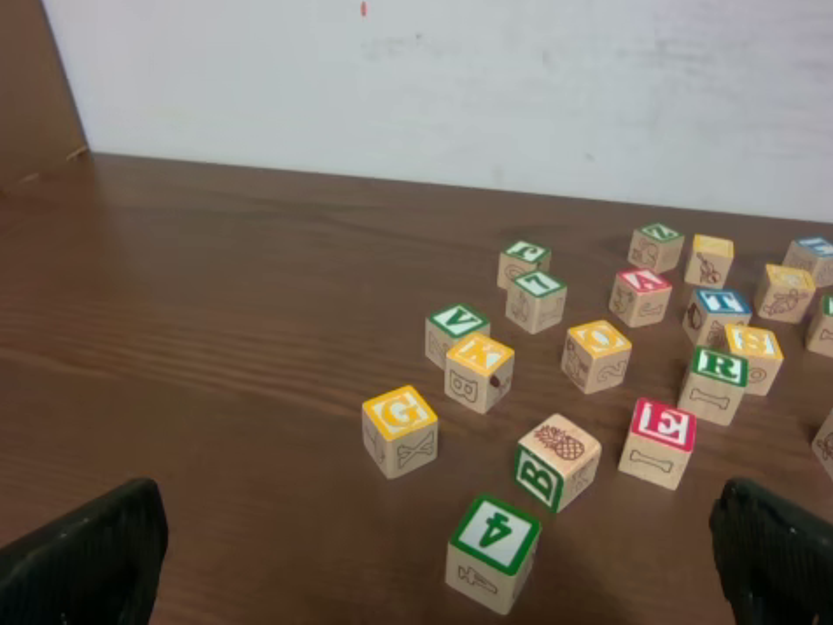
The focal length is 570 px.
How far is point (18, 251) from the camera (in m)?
0.48
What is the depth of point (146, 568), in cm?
9.0
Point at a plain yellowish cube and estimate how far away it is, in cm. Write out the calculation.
Location: (599, 347)
Opposite edges: (596, 321), (596, 391)
Size in pixels = 391 - 321 = 70 px
Physical size ~ 4.3 cm
Depth = focal length * physical size / size in pixels = 570 * 4.3 / 70 = 35.0 cm
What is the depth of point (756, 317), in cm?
42.0
